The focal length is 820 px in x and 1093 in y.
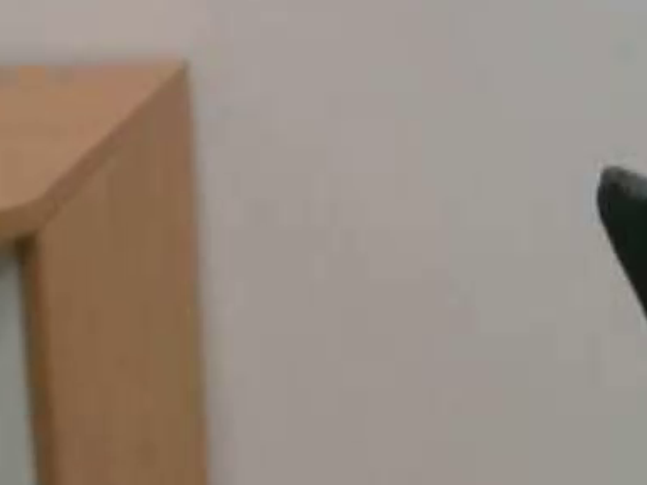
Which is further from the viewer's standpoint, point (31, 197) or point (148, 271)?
point (148, 271)

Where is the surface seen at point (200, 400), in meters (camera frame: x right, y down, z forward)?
(-0.111, 0.105, 0.738)

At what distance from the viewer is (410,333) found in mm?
730

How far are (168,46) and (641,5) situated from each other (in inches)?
14.55

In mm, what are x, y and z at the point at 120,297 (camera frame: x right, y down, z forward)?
(-128, 26, 510)

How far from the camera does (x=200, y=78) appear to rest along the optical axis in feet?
2.245

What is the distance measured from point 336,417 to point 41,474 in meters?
0.371

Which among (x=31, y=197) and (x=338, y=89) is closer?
(x=31, y=197)

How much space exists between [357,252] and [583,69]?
21.0cm

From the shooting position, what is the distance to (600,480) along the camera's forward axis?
29.50 inches

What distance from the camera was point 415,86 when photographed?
2.204 feet

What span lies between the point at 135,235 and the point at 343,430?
292 millimetres

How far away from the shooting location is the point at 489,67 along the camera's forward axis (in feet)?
2.179

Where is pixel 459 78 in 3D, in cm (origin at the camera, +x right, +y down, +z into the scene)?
(10.6, -9.9, 66.7)

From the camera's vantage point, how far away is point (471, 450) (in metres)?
0.753

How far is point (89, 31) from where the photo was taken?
2.232 ft

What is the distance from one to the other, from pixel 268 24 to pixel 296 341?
214 mm

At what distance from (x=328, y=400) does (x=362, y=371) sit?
0.037 meters

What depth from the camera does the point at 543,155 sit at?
2.229ft

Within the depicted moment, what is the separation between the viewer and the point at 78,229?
0.437 metres
